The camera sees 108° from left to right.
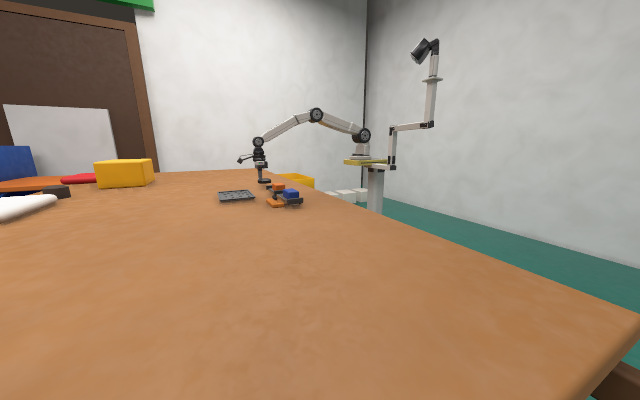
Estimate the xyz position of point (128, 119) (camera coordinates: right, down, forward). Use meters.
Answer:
(-2.703, -1.136, 3.287)

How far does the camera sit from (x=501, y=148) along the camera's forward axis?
2.98 m

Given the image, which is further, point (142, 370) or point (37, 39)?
point (37, 39)

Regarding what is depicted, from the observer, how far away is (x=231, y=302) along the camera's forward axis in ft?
1.37

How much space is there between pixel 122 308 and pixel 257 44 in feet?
15.07

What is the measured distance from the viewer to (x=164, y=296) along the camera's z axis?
0.44 m

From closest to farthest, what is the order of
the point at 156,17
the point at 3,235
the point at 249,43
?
the point at 3,235 → the point at 156,17 → the point at 249,43

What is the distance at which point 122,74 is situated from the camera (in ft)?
10.38

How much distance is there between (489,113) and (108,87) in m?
5.09

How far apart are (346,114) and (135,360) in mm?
5130

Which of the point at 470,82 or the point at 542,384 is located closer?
the point at 542,384

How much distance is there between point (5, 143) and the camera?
2832 mm

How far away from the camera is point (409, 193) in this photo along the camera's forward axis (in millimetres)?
4435

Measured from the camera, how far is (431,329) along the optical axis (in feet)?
1.16

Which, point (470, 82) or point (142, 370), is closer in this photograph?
point (142, 370)

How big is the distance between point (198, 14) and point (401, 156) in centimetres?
406.8

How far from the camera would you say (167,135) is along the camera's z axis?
3.66 meters

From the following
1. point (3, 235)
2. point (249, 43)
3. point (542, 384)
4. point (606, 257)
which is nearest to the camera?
point (542, 384)

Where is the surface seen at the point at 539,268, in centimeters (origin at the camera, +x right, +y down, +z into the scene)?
(200.3, 62.5, 212.5)

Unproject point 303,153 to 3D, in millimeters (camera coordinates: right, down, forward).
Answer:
(-333, -939, 4704)

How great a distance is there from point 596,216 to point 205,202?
11.505 feet

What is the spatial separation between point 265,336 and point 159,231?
24.78 inches

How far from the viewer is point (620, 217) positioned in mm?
2172
